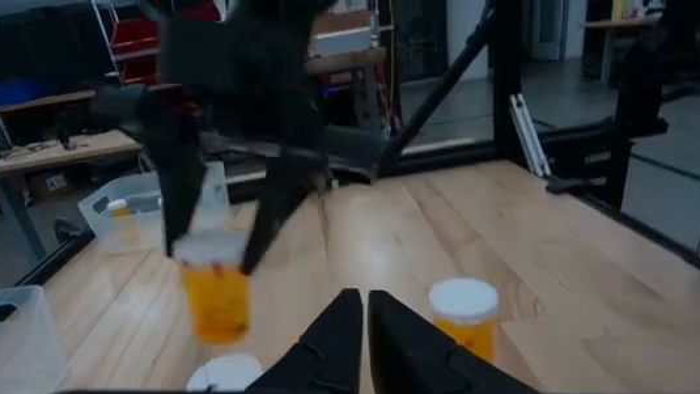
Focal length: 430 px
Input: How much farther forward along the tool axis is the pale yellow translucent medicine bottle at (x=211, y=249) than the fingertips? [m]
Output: 0.140 m
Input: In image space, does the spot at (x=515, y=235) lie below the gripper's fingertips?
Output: no
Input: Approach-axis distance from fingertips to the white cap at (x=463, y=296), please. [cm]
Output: 16.1 cm
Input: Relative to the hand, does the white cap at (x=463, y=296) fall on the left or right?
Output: right
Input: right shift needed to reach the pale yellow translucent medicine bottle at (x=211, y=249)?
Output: no
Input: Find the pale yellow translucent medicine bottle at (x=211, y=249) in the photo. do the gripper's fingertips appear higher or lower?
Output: lower
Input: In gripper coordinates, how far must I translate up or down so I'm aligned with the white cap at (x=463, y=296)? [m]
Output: 0.079 m down
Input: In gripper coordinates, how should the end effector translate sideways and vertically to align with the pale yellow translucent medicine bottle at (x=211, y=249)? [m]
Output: 0.083 m to the left; 0.037 m down
